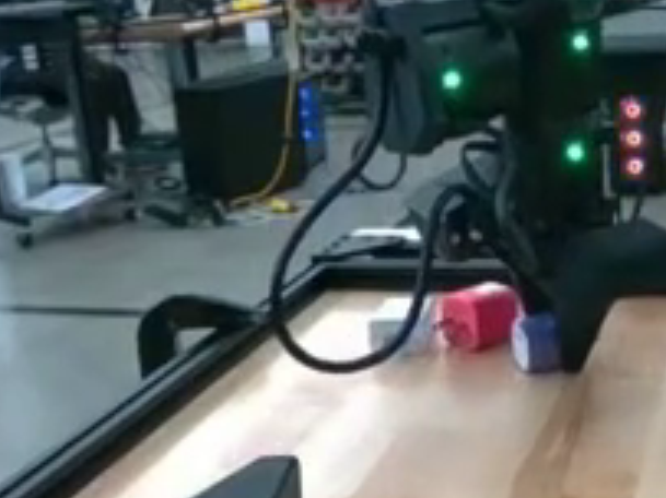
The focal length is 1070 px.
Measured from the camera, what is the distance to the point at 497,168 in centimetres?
59.2

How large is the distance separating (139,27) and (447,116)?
13.247 feet

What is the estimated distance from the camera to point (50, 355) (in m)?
3.312

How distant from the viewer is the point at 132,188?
15.627 ft

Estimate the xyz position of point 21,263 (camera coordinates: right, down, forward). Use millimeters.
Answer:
(-1214, 65, 4337)

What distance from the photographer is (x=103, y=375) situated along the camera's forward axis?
311.7 cm

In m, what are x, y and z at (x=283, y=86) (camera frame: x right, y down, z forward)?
(-0.202, -0.713, 4.804)

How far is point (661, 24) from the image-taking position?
3.480 ft

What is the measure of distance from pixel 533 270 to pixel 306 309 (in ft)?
0.753

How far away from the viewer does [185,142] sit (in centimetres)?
470.1

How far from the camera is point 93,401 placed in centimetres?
293.2

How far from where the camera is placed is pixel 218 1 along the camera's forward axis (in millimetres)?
4907

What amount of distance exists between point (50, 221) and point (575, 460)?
4.409 m

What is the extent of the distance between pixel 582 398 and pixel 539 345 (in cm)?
5.5

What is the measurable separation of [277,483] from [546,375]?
0.546 meters

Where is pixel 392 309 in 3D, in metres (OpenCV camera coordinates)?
(0.044, 0.044, 0.761)

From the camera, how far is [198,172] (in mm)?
4721
